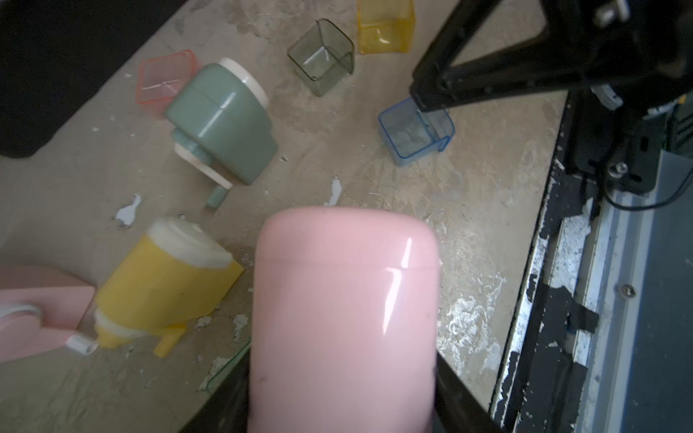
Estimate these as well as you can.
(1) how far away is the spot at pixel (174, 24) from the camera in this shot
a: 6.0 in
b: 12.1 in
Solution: b: 12.1 in
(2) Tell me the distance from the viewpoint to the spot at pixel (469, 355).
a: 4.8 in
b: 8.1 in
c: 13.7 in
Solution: b: 8.1 in
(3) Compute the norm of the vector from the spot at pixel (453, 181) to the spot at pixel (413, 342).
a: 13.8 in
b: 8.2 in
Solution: b: 8.2 in
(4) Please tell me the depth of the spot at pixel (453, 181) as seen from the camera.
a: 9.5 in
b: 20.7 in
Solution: a: 9.5 in
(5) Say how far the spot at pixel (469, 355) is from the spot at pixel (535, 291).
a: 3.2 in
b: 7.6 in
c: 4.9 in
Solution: a: 3.2 in
